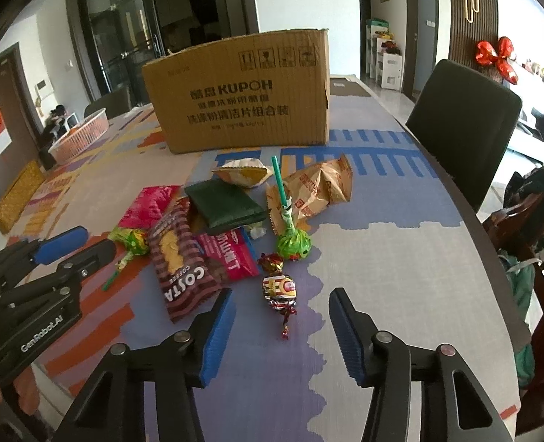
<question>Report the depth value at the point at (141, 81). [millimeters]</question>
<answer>That's 1365mm.</answer>
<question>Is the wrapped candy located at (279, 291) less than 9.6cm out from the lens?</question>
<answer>no</answer>
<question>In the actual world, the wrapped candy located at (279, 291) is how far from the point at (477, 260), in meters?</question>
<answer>0.180m</answer>
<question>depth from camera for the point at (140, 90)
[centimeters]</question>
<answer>Its depth is about 143.3cm.</answer>
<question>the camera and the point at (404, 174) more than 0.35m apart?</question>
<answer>no</answer>
